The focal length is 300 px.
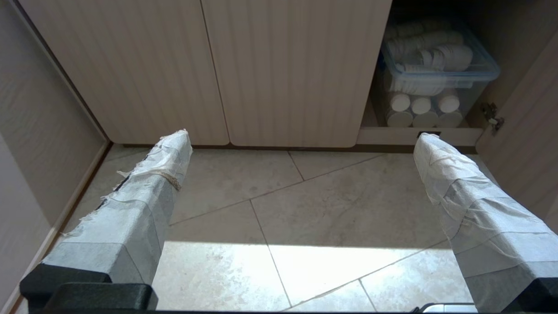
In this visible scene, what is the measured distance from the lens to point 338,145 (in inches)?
39.84

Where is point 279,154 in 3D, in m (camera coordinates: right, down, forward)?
(0.002, -0.007, 1.067)

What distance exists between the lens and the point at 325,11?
670mm

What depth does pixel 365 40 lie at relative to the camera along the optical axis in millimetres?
719

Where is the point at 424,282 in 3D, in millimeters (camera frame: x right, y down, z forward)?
(378, 325, 764)

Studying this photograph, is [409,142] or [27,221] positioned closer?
[27,221]

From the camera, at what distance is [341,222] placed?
88.3 centimetres

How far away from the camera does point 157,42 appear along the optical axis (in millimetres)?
745

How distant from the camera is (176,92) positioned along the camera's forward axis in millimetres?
865

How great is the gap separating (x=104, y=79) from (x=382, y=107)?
87.5 centimetres

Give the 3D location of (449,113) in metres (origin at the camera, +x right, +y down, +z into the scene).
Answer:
(0.548, -0.141, 0.953)

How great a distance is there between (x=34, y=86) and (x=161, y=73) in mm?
337

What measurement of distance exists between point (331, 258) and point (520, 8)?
0.85 metres

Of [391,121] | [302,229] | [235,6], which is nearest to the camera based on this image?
[235,6]

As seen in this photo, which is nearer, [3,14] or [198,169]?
[3,14]

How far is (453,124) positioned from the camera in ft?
3.24

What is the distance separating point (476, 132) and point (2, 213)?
4.443 ft

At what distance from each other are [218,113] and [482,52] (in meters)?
0.83

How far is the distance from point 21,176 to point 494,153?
52.67 inches

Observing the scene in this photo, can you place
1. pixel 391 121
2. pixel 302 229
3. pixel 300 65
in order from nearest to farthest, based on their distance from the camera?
pixel 300 65 < pixel 302 229 < pixel 391 121

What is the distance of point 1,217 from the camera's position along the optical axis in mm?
714

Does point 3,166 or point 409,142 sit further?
point 409,142

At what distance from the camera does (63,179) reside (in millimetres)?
892
